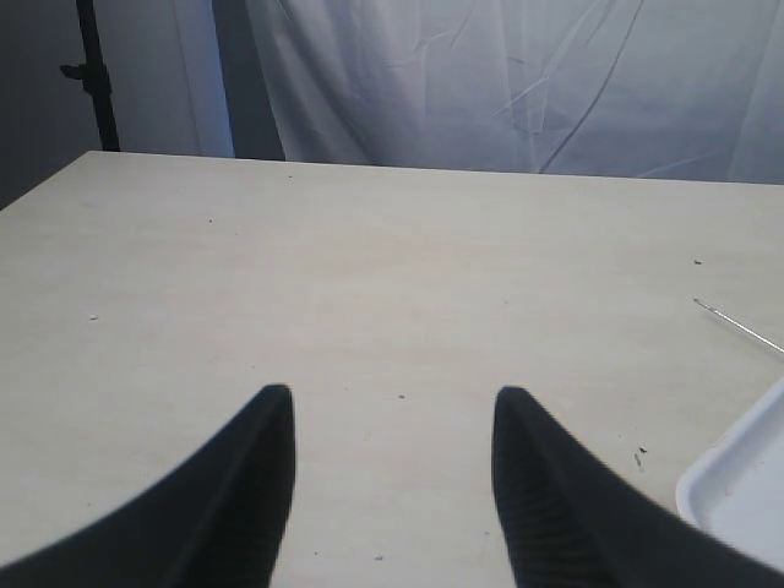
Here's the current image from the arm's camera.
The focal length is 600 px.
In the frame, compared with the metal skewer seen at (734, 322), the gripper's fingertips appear lower.
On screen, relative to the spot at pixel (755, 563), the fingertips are higher.
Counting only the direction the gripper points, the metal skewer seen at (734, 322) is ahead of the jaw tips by 28.9 centimetres.
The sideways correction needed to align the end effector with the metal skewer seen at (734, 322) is 24.2 centimetres to the right.
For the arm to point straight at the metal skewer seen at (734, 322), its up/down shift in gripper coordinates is 11.7 centimetres down.
